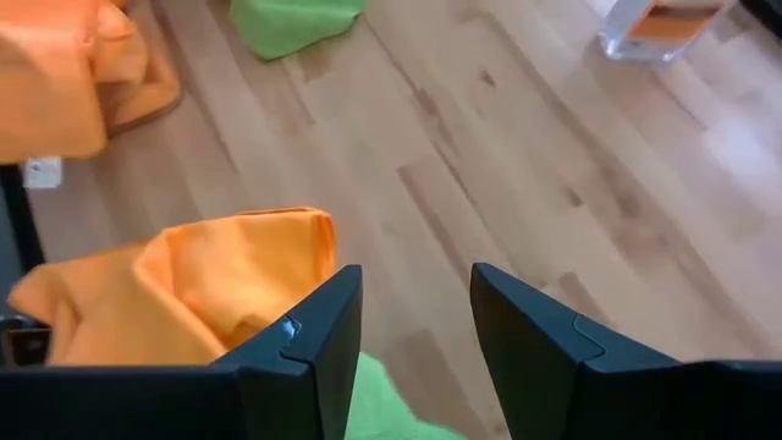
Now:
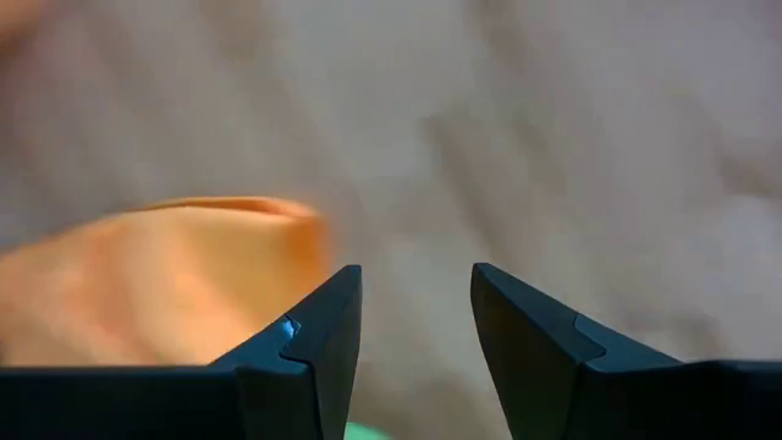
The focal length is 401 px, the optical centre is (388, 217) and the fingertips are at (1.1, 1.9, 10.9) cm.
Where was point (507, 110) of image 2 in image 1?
[447, 163]
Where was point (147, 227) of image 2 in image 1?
[213, 227]
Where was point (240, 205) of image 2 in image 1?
[280, 211]
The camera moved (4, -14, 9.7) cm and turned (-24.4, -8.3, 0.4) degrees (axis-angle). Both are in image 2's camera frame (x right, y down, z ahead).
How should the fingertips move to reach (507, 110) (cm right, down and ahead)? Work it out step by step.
Same point in image 1: (447, 163)
Lens distortion: small
Corrected for the turn = (447, 163) rotated by (24.4, 8.3, -0.4) degrees = (524, -41)
Shift in y = -41 - 110 = -151 px
Pixels from centre = -41 - 217 = -258 px
Depth = (focal length × move down - pixels from centre × move ahead) / shift = (401 × (-14) - (-258) × 9.7) / (-151) = (-5614 - (-2502.6)) / (-151) = -3111.4 / (-151) = 20.6 cm
Right of the camera = (x - centre x) × depth / focal length = (507 - 388) × 20.6 / 401 = 6.1 cm
Down from the camera = (y - centre y) × depth / focal length = (110 - 217) × 20.6 / 401 = -5.5 cm
From the fingertips = (right, down, depth) - fingertips = (6.1, -5.5, 20.6) - (1.1, 1.9, 10.9) = (5.0, -7.4, 9.7) cm
Would the fingertips close on that exact spot? no
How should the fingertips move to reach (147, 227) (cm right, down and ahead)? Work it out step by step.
Same point in image 1: (213, 227)
Lens distortion: small
Corrected for the turn = (213, 227) rotated by (24.4, 8.3, -0.4) degrees = (267, 52)
Shift in y = 52 - 227 = -175 px
Pixels from centre = 52 - 217 = -165 px
Depth = (focal length × move down - pixels from centre × move ahead) / shift = (401 × (-14) - (-165) × 9.7) / (-175) = (-5614 - (-1600.5)) / (-175) = -4013.5 / (-175) = 22.9 cm
Right of the camera = (x - centre x) × depth / focal length = (147 - 388) × 22.9 / 401 = -13.8 cm
Down from the camera = (y - centre y) × depth / focal length = (227 - 217) × 22.9 / 401 = 0.6 cm
From the fingertips = (right, down, depth) - fingertips = (-13.8, 0.6, 22.9) - (1.1, 1.9, 10.9) = (-14.9, -1.3, 12.0) cm
Would the fingertips close on that exact spot? no
